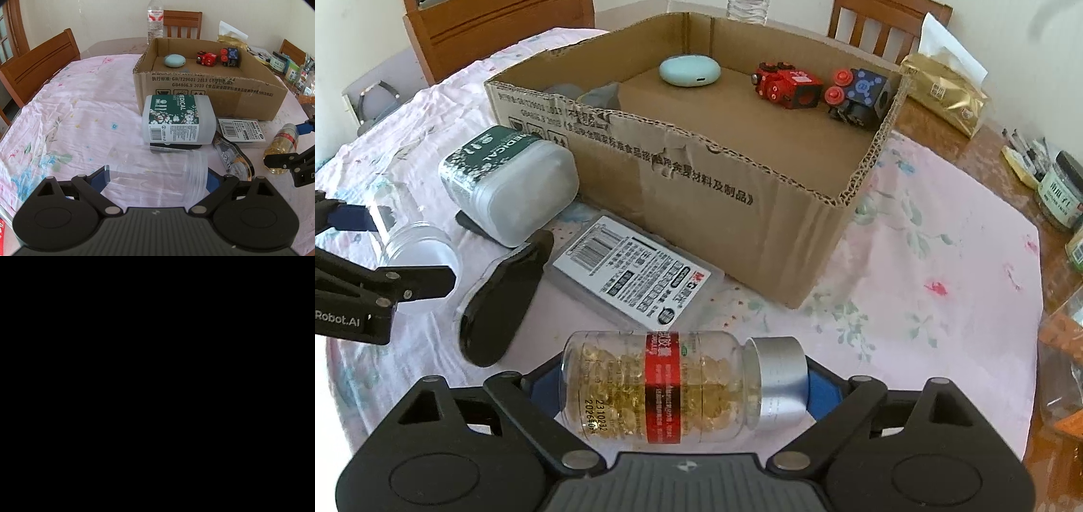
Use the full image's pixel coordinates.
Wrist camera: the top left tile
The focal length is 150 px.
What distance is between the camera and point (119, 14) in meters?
0.980

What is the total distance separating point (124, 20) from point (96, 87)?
3.884 feet

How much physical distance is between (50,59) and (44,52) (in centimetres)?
4.3

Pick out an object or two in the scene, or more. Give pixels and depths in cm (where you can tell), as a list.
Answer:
- blue-and-red toy (229,56): 31.7 cm
- black tape dispenser (234,157): 14.3 cm
- clear plastic jar (155,173)
- pale blue case (174,60): 30.9 cm
- flat labelled case (240,127): 20.0 cm
- red toy (206,57): 32.4 cm

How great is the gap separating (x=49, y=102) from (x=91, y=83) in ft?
0.375

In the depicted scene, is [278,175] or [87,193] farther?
[278,175]

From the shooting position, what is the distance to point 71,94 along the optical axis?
0.282 m

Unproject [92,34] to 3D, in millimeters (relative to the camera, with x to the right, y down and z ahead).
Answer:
(-628, -973, 1124)

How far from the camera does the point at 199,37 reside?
1.086 meters

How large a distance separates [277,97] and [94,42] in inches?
61.43

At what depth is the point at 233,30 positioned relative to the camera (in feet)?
1.306

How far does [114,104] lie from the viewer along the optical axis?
0.826 ft

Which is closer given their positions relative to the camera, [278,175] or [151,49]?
[278,175]

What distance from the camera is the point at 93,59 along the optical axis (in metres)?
0.417

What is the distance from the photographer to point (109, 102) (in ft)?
0.841

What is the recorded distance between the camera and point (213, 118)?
0.154 meters

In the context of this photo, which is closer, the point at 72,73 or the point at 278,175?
the point at 278,175

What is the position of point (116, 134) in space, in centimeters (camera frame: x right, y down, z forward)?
(-5.7, 0.3, 21.0)
